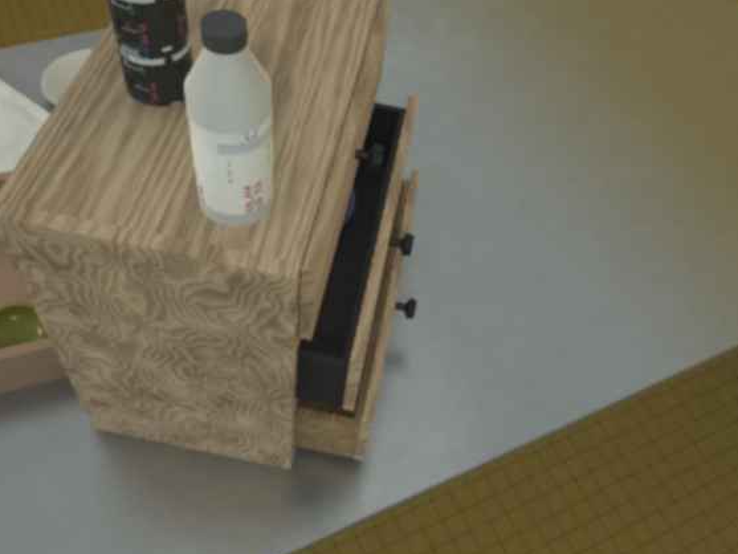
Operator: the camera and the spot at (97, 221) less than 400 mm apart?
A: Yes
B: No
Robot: B
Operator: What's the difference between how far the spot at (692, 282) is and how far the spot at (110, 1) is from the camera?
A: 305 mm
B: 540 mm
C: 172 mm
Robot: B
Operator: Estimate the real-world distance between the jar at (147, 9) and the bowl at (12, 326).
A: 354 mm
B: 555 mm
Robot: B
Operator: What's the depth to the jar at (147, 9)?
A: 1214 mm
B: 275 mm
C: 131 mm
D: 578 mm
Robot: D
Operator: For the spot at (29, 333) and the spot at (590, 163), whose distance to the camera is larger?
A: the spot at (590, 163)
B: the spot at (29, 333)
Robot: A
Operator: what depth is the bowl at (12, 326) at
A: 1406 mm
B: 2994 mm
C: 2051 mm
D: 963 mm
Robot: D
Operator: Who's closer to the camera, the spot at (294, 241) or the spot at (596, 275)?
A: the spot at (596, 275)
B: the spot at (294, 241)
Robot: B
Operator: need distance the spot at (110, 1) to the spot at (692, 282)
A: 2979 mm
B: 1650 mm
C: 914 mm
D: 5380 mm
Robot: C
